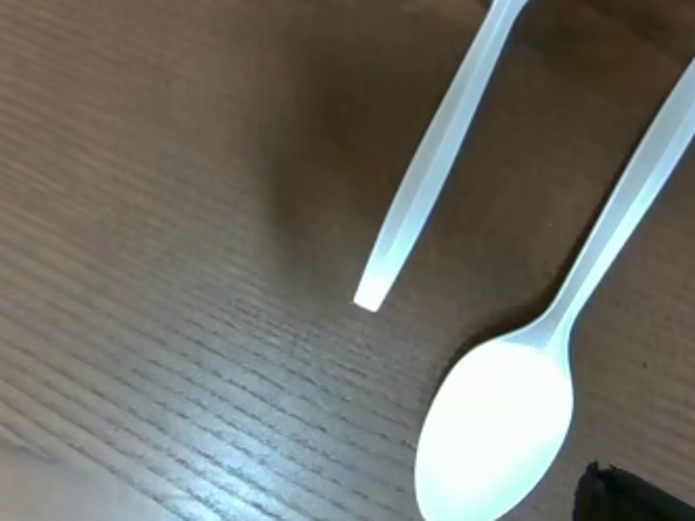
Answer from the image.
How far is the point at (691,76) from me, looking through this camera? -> About 21.0 centimetres
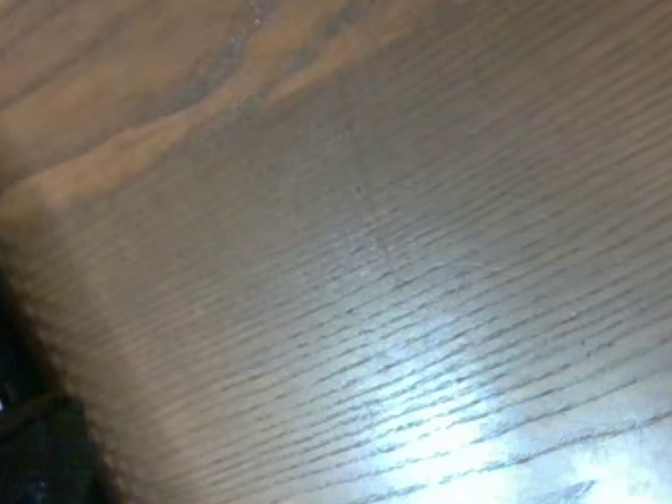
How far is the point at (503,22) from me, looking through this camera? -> About 20.1 centimetres
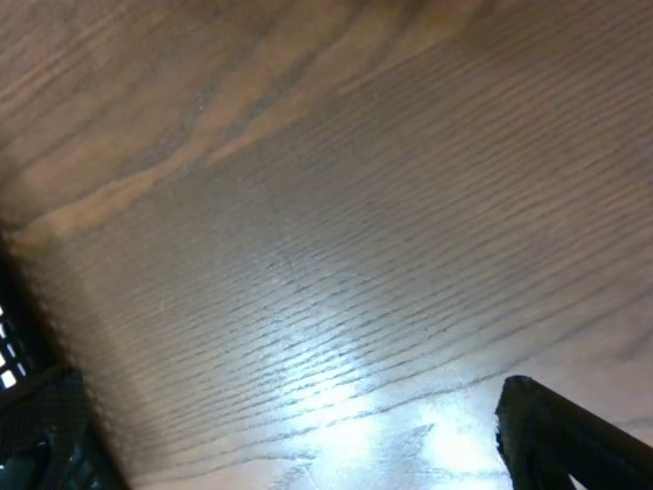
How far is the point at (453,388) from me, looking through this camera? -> About 24.4 centimetres
